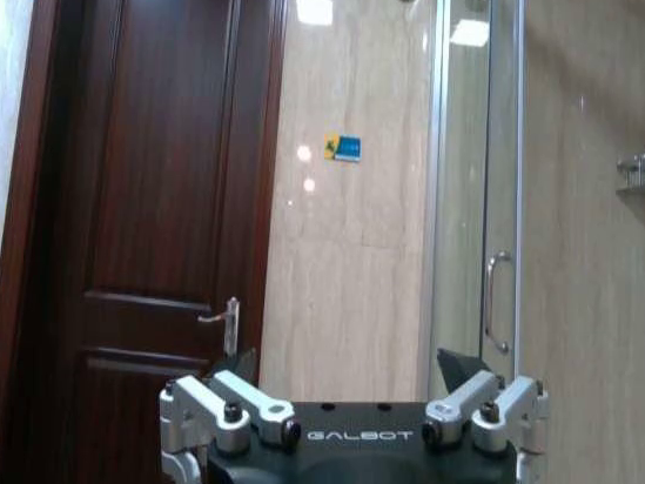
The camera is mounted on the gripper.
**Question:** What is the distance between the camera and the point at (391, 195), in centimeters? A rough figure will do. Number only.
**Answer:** 125

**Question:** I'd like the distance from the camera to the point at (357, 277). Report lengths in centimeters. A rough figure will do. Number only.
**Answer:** 122

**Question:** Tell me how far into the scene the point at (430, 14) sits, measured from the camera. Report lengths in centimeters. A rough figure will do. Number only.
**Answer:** 132

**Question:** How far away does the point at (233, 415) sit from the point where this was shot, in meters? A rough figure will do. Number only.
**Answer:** 0.13

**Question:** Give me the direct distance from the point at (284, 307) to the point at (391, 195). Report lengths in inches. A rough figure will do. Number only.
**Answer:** 17

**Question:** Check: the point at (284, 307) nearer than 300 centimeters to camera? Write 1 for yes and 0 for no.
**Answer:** 1

